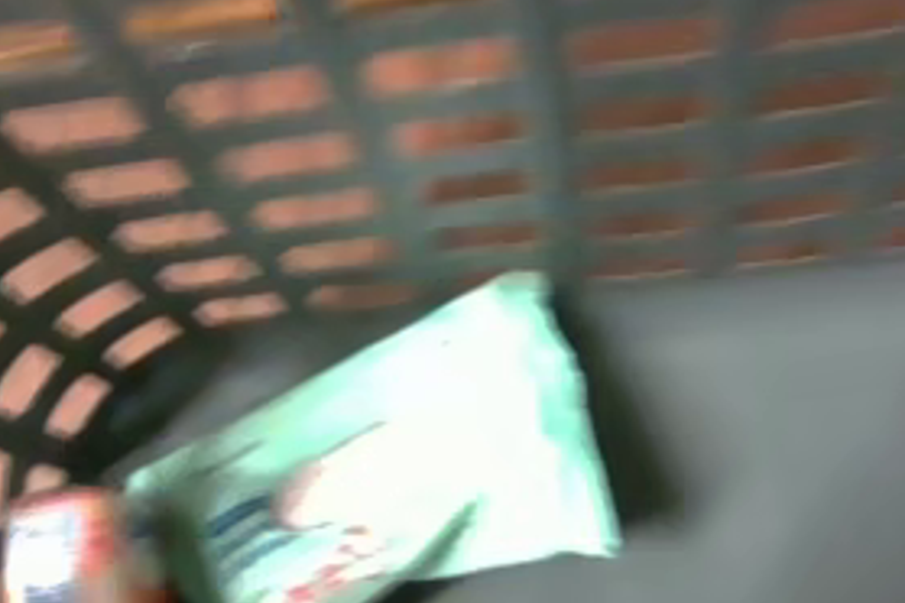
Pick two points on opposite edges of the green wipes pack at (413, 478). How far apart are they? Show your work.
True size ≈ 11.2 cm
Endpoints: (179, 583), (582, 404)
Size in the image = √((582 − 179)² + (583 − 404)²) = 441 px
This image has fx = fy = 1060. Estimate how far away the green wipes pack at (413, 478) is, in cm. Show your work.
Distance = focal length × true size ÷ size in the image = 1060 × 11.2 ÷ 441 = 26.9 cm
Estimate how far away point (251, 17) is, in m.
0.174
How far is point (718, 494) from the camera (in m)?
0.282
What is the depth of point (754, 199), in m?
0.243
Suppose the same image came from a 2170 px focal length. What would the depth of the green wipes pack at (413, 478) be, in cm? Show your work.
Distance = focal length × true size ÷ size in the image = 2170 × 11.2 ÷ 441 = 55.1 cm
